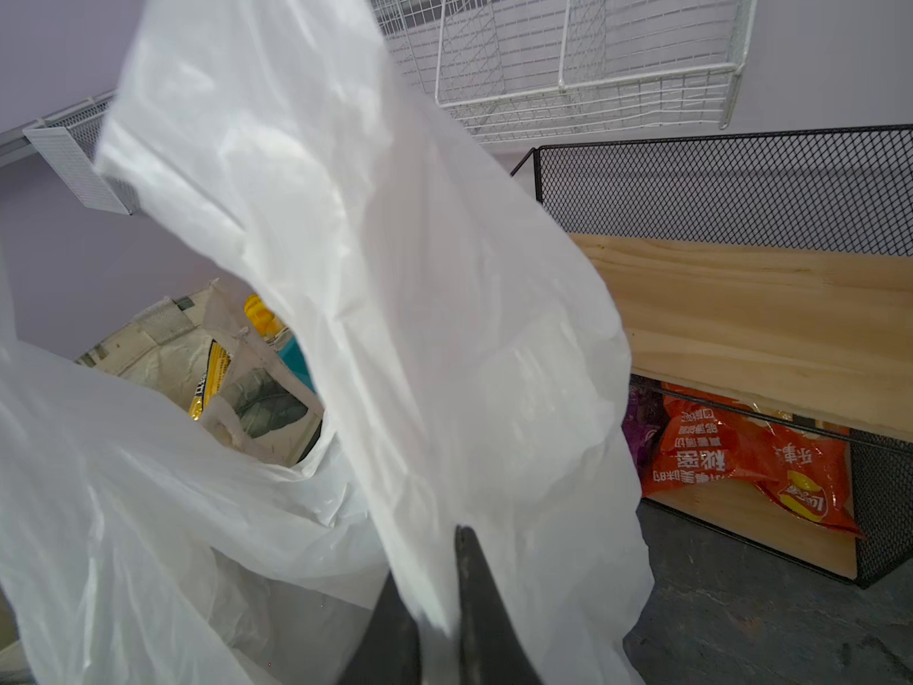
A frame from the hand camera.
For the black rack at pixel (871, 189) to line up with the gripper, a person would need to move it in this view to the left.
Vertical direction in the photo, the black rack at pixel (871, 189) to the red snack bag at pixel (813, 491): down.
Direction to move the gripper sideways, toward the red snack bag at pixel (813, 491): right.
